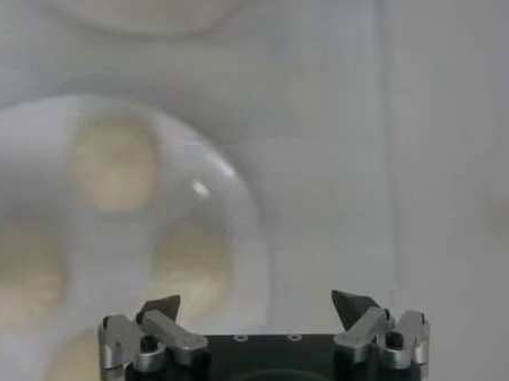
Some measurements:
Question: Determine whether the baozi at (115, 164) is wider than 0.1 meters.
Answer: No.

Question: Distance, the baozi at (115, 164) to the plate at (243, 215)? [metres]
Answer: 0.13 meters.

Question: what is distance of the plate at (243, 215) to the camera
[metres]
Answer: 0.38 meters.

